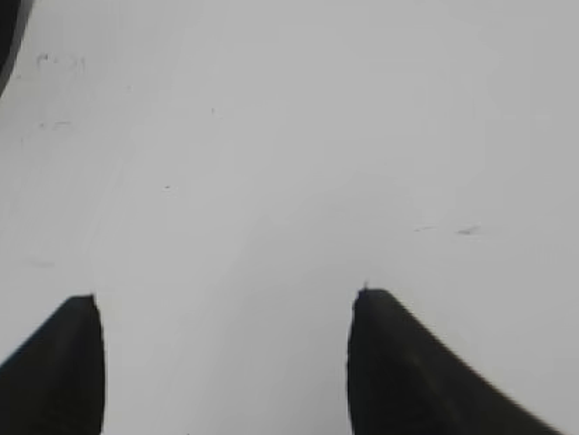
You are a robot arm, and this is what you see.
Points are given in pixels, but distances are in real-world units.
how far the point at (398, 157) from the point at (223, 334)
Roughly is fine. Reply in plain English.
About 14 centimetres apart.
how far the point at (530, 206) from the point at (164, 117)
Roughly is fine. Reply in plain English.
About 20 centimetres apart.
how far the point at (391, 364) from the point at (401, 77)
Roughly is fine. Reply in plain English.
About 34 centimetres apart.
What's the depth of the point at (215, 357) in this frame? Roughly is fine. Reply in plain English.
32 centimetres, roughly.
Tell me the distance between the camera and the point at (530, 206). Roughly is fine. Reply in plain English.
Roughly 37 centimetres.
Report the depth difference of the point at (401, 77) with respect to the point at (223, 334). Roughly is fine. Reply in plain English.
by 9 centimetres
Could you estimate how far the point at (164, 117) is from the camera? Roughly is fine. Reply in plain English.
39 centimetres from the camera.
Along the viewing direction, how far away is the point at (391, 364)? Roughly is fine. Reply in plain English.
Depth: 10 centimetres.
